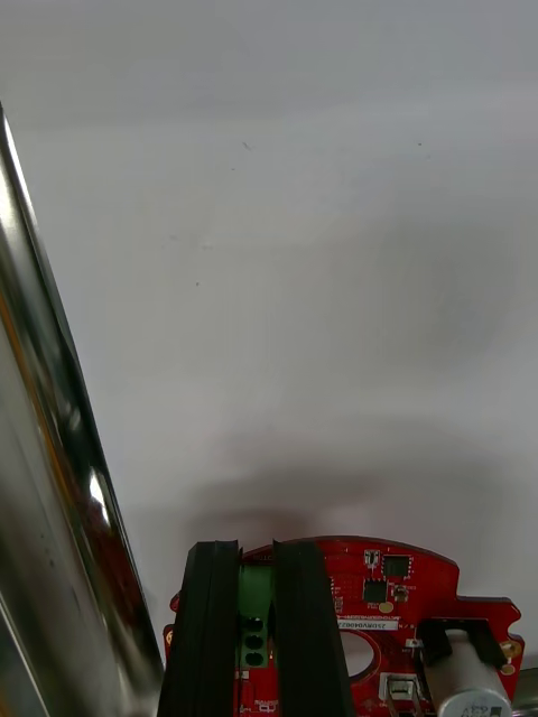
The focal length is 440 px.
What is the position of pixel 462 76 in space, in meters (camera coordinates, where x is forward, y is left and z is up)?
(0.095, -0.045, 0.059)

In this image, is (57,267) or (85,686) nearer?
(57,267)

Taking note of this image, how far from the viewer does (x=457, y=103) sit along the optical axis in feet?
0.318

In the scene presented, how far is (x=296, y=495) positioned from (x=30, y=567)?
0.072 m

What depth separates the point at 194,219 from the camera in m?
0.101

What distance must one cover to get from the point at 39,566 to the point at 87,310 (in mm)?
68

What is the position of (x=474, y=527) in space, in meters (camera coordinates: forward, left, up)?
(0.132, -0.065, -0.054)

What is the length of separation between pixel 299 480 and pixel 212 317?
52mm

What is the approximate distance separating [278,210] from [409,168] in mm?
31

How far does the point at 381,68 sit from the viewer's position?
94 millimetres

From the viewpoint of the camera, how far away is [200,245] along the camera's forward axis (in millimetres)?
103

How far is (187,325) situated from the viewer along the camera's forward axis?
10.8 centimetres

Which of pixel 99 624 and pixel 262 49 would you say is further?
pixel 99 624

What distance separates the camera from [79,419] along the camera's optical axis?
0.113m

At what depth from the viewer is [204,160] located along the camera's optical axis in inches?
3.83

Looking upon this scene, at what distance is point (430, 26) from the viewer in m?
0.092

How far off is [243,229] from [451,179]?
0.163 ft

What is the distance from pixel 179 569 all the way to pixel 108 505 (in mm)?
30

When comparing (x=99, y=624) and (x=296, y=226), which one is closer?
(x=296, y=226)

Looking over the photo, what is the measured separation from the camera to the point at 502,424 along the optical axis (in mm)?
121

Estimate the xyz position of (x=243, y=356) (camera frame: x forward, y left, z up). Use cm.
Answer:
(11.1, 0.4, -0.2)
